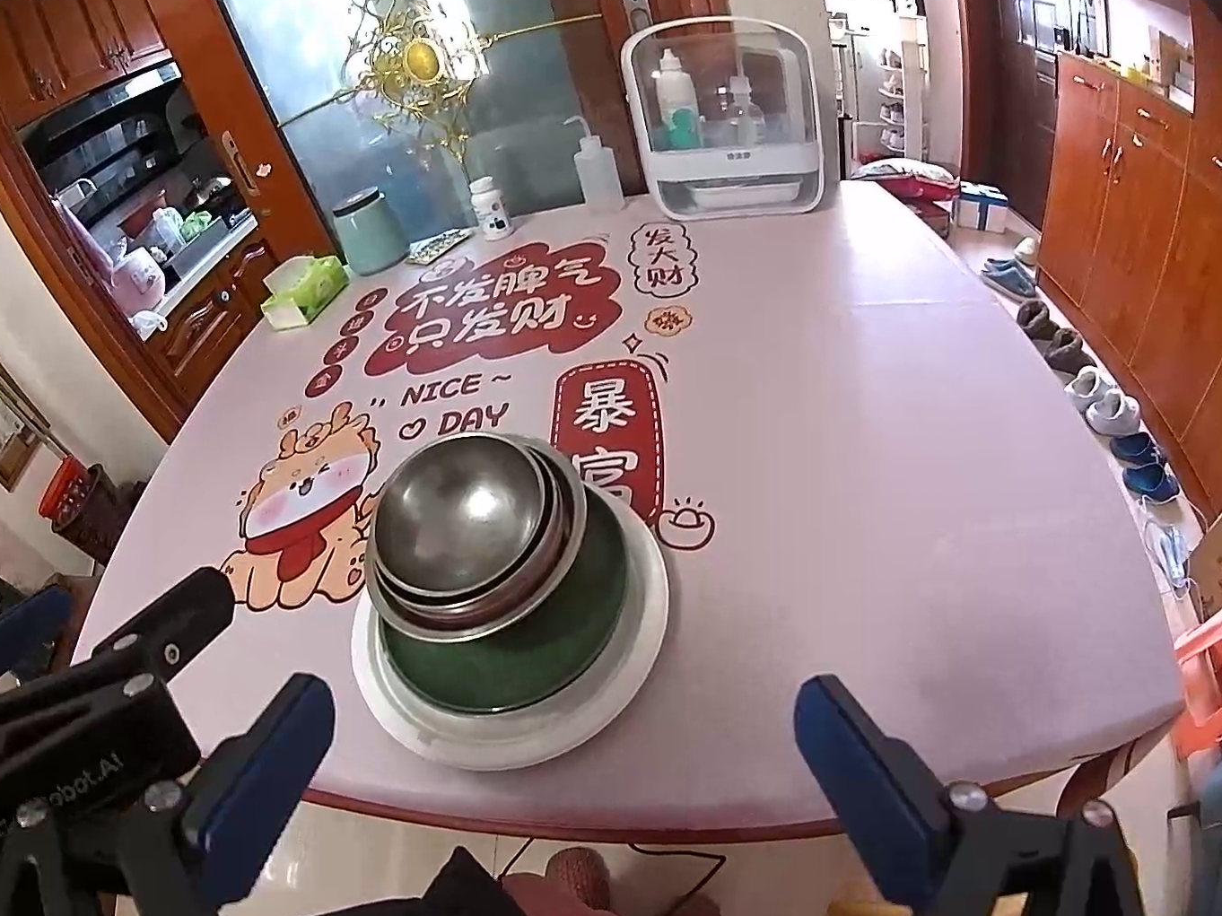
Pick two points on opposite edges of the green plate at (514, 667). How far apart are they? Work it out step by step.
Physical size ≈ 15.7 cm
Edges: (412, 690), (625, 557)
Size in pixels = √((625 − 412)² + (690 − 557)²) = 251 px
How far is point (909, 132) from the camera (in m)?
2.012
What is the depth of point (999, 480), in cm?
33.6
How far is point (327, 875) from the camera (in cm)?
95.8
